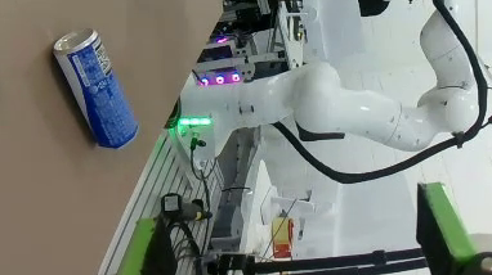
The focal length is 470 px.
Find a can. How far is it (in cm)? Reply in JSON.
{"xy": [79, 52], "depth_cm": 45.0}
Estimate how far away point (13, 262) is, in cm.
32.8
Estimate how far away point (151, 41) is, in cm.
70.8
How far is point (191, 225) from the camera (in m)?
1.012
